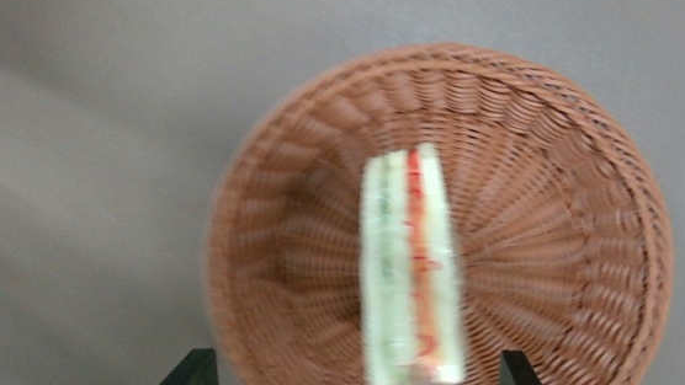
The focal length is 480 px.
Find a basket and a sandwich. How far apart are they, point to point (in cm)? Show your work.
Basket: at (579, 272), depth: about 33.4 cm
Sandwich: at (414, 272), depth: about 25.8 cm
Gap across the image: about 11.9 cm
Depth gap = 33.4 - 25.8 = 7.6 cm
Distance = sqrt(gap across the image^2 + depth gap^2) = sqrt(11.9^2 + 7.6^2) = 14.1 cm
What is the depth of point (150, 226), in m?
0.358
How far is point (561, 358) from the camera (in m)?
0.338
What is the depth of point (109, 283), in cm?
36.8
